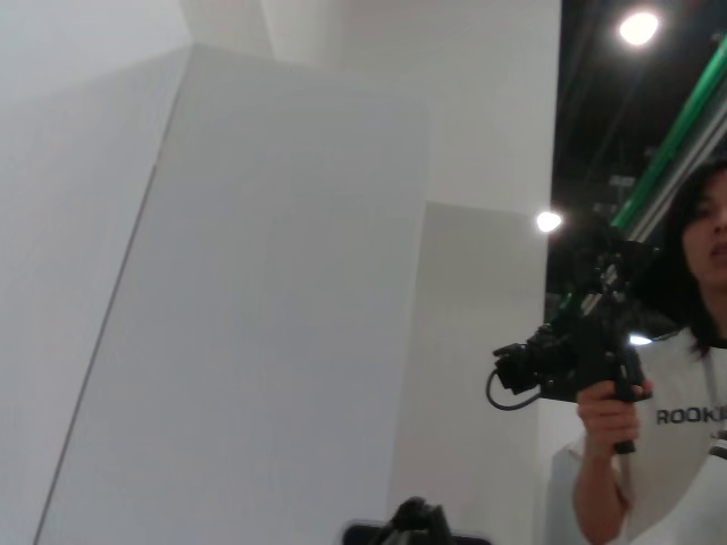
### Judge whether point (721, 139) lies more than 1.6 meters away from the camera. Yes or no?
Yes.

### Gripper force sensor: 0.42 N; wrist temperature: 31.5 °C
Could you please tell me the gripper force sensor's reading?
0.42 N

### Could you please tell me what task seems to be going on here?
Someone appears to be filming with a handheld camera rig.

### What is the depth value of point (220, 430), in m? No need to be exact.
About 0.8 meters.

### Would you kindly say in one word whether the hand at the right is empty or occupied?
Occupied

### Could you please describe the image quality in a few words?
Slightly soft and hazy

